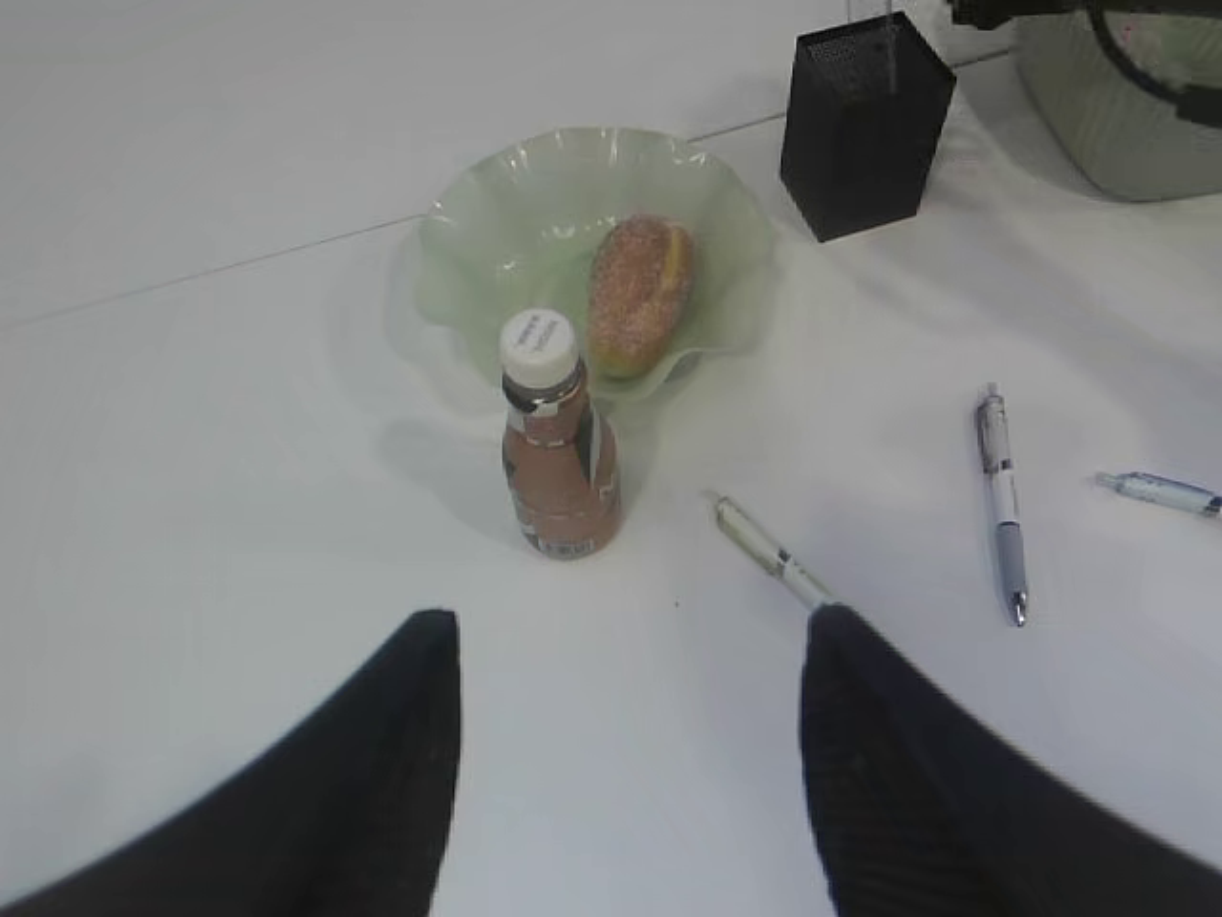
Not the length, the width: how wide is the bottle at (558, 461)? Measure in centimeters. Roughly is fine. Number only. 5
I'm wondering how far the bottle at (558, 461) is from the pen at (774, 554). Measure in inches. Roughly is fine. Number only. 5
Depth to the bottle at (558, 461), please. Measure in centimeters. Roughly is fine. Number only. 43
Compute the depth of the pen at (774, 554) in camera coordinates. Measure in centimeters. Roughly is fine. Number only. 50
